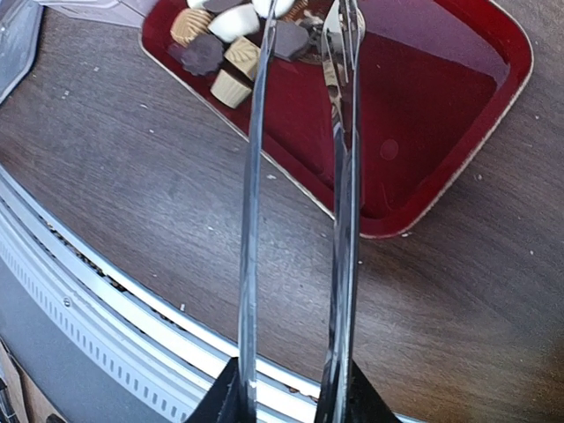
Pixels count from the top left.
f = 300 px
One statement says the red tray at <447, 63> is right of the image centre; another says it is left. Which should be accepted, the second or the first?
the first
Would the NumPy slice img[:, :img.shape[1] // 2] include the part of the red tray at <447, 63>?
no
